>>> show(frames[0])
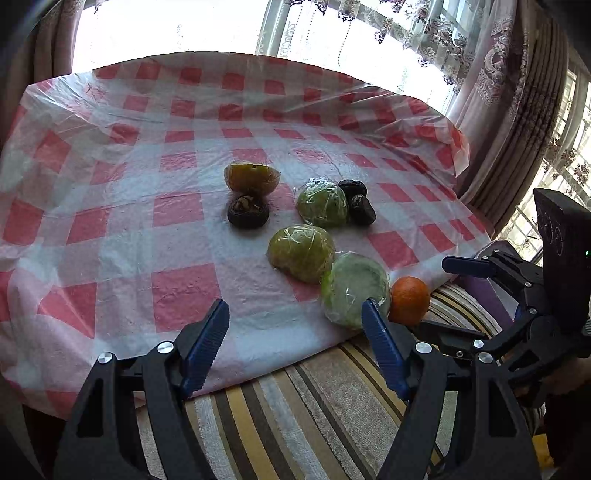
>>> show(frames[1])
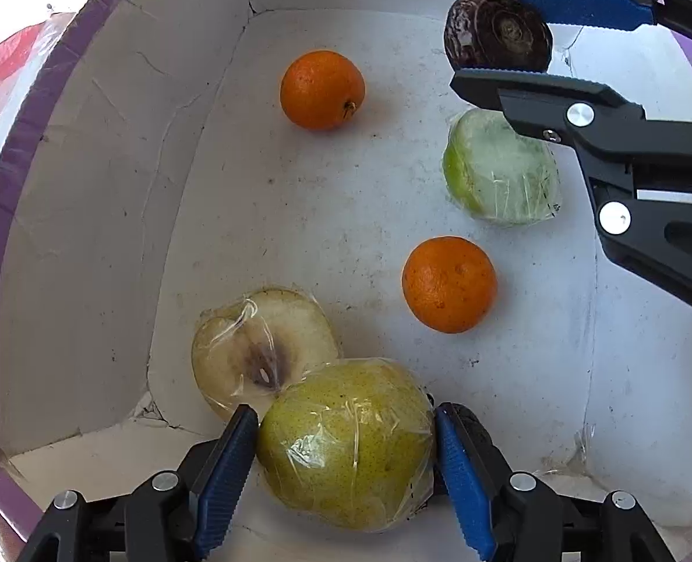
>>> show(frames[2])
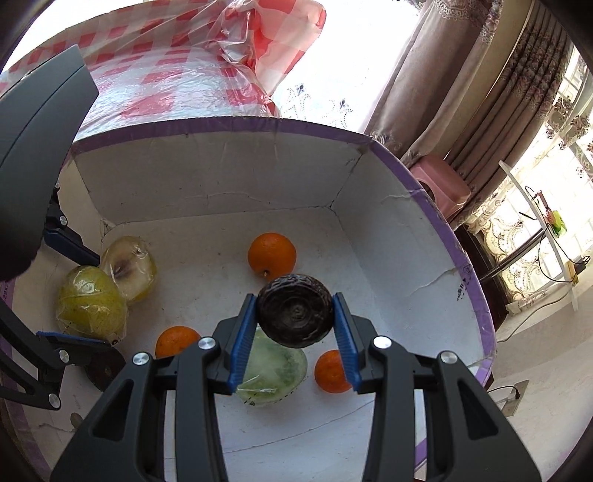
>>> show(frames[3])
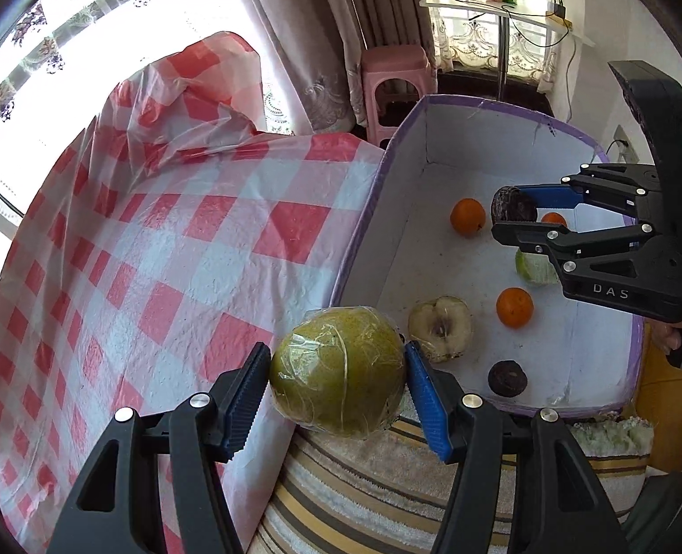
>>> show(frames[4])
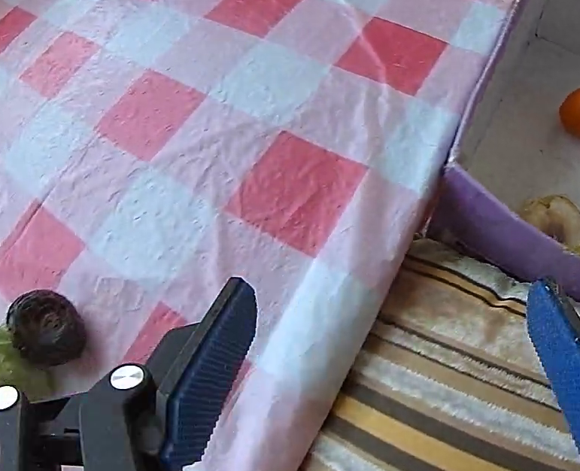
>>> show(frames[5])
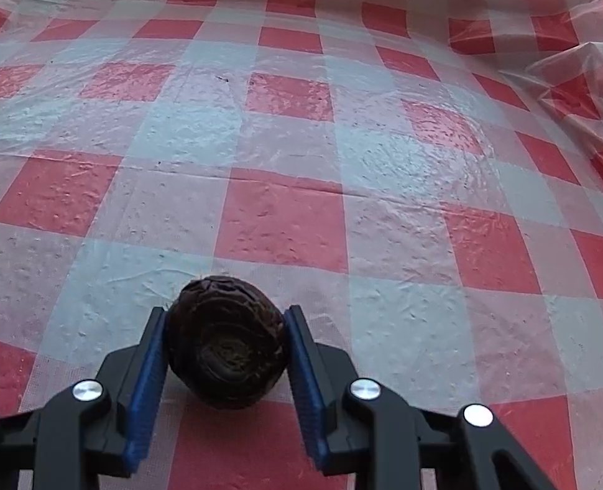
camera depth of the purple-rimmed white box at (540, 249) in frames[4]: 0.209 m
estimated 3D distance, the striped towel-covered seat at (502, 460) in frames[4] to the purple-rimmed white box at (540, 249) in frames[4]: 0.109 m
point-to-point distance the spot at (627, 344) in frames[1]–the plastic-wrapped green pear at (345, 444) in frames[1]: 0.146 m
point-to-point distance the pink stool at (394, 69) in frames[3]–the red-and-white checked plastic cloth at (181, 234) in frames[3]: 1.010 m
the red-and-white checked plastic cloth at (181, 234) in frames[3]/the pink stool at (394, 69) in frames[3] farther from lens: The pink stool
